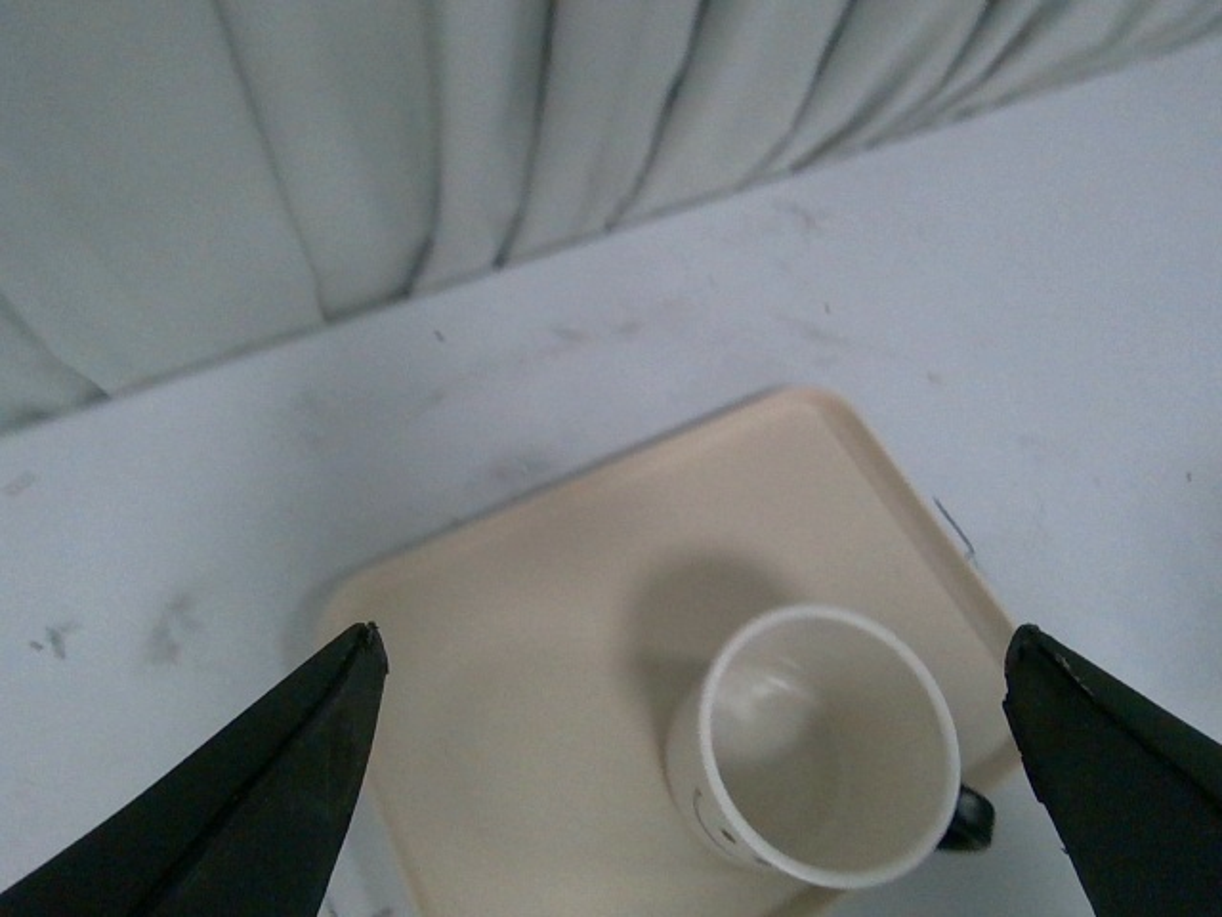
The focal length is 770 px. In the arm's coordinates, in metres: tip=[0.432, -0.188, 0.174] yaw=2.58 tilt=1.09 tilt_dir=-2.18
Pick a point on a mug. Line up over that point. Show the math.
Mug: pixel (812, 749)
Spot straight below the gripper: (558, 843)
Error right in the picture ≈ 0.109 m
Error up in the picture ≈ 0.039 m
Picture right, in the arm's axes = (cos(yaw), sin(yaw)) = (cos(2.58), sin(2.58)) = (-0.846, 0.533)
Picture up, in the arm's axes = (-sin(yaw), cos(yaw)) = (-0.533, -0.846)
Move = error right * picture right + error up * picture up = 0.109 * (-0.846, 0.533) + 0.039 * (-0.533, -0.846) = (-0.113, 0.025) m
Goal = tip + move = (0.432, -0.188) + (-0.113, 0.025) = (0.319, -0.163) m
Length of the move = sqrt((-0.113)^2 + 0.025^2) = 0.116 m
Lined up already (within 0.02 m)? 0.116 >= 0.02, so no
